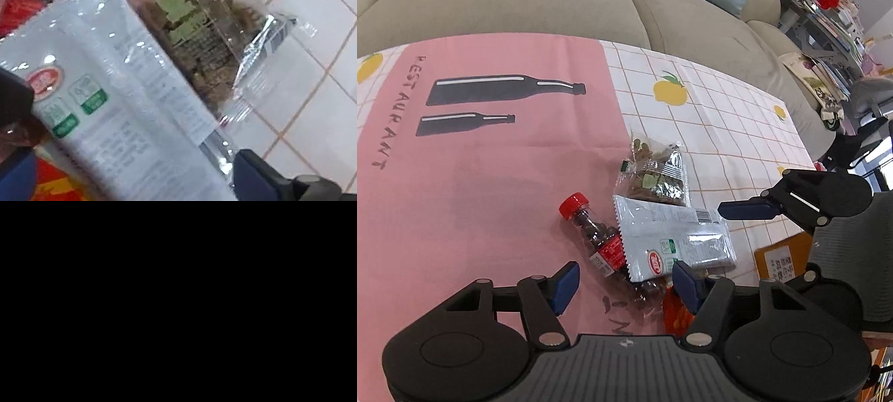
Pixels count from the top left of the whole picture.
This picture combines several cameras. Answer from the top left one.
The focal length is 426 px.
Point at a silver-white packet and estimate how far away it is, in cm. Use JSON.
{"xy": [137, 109], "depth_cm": 16.7}
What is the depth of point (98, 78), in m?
0.165
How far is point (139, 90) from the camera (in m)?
0.169
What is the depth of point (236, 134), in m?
0.197
